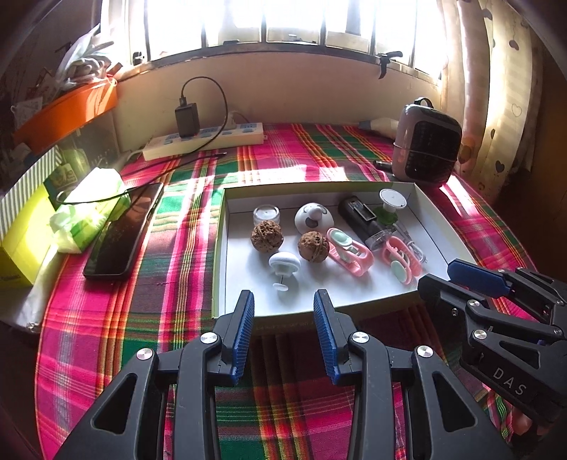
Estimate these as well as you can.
<question>Compared with the power strip near <202, 138>, is the phone near <123, 229> farther from the camera? Reply YES or NO.</question>
<answer>NO.</answer>
<question>Is the shallow white box near <441, 221> less than 40 cm out from the lens? Reply YES or NO.</question>
<answer>YES.</answer>
<question>Figure out whether the small heater near <426, 141> or the white mushroom-shaped knob near <284, 264> is nearer the camera.</question>
<answer>white mushroom-shaped knob</answer>
<question>I'd like to know the distance between the small heater near <426, 141> and the white mushroom-shaped knob near <284, 264>. Measure in centimetres. Round it. Leave out the unit.</question>
<answer>28</answer>
<question>Measure the shallow white box near <441, 221> to the power strip near <202, 138>, straight line. Measure in centimetres. Round it. Leave out the unit.</question>
<answer>41</answer>
<question>Depth to point <204, 214>, please. Measure in centimetres. Round it. Leave out the unit.</question>
<answer>25</answer>
<question>Estimate depth: point <364, 306>. Measure in centimetres. Round it. Leave out the unit.</question>
<answer>14</answer>
<question>For point <112, 225> and point <218, 256>, whose distance to the camera is larger?</question>
<answer>point <112, 225></answer>
